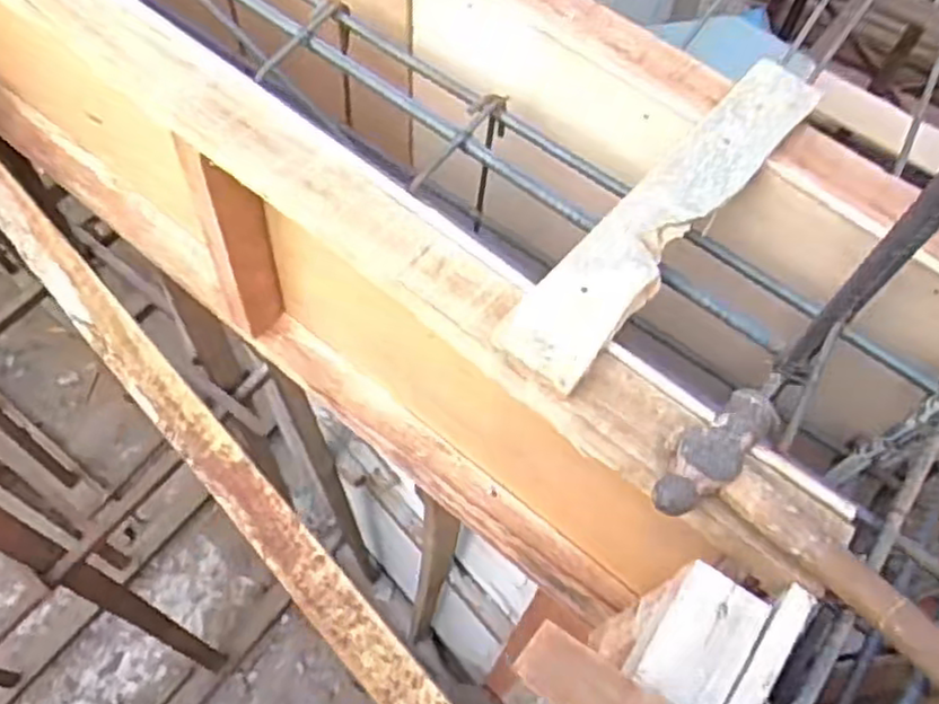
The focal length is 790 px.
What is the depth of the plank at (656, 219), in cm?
60.6
